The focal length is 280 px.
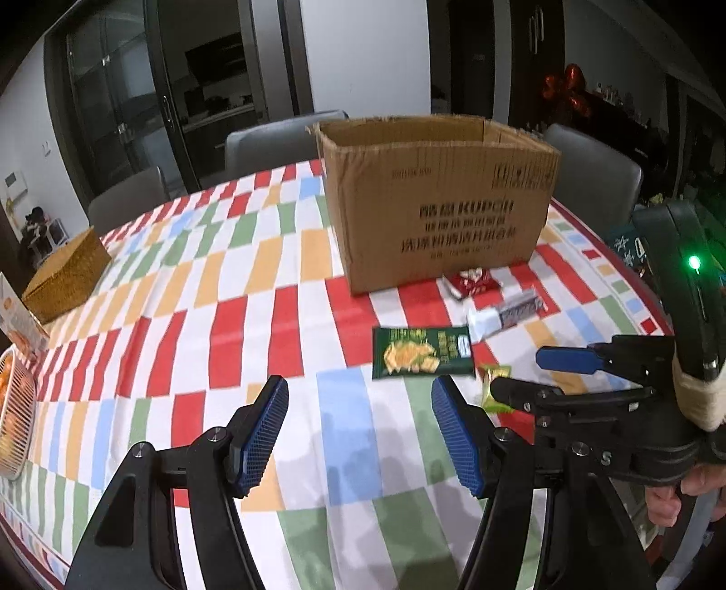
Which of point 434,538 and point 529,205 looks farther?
point 529,205

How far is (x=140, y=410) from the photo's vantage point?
0.204 m

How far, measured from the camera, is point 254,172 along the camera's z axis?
0.658 m

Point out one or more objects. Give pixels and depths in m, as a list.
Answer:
- green cracker pack [421, 353]: 0.221 m

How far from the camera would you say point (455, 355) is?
0.703 feet

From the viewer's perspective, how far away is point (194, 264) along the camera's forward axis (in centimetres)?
35.6

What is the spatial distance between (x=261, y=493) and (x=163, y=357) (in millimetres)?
186

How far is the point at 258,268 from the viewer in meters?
0.331

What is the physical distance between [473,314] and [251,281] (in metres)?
0.249

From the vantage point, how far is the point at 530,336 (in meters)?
0.233

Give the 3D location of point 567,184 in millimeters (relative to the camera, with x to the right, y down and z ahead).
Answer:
(612, -366, 592)

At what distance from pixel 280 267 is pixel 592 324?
1.234 ft

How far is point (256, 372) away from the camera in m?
0.233

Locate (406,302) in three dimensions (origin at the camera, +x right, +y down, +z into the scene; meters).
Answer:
(0.047, -0.006, 0.274)

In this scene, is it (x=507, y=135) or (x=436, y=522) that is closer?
(x=436, y=522)

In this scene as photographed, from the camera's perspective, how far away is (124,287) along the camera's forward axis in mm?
345

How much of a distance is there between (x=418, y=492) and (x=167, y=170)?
192.3 cm

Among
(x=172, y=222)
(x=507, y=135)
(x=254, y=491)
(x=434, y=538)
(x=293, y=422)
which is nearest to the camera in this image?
(x=434, y=538)
